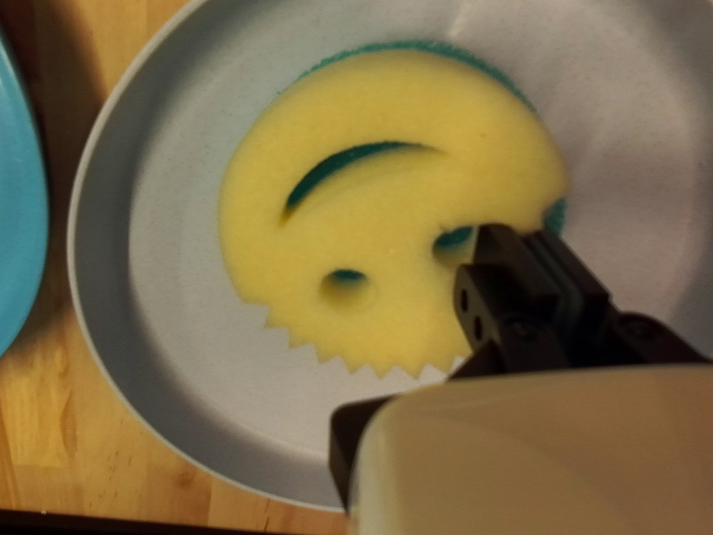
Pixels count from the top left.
### Before I do anything, I need to know how wide the yellow smiley sponge at (399,152) is. Give it in cm.
7.3cm

### How far back from the lens is the grey plate at (638,71) in cm?
17.7cm

### Work out how far the yellow smiley sponge at (399,152) is from the grey plate at (638,71). Give it in cm.
9.8cm

### For this image, determine the depth of the yellow smiley sponge at (399,152). Give it in cm.
14.4cm

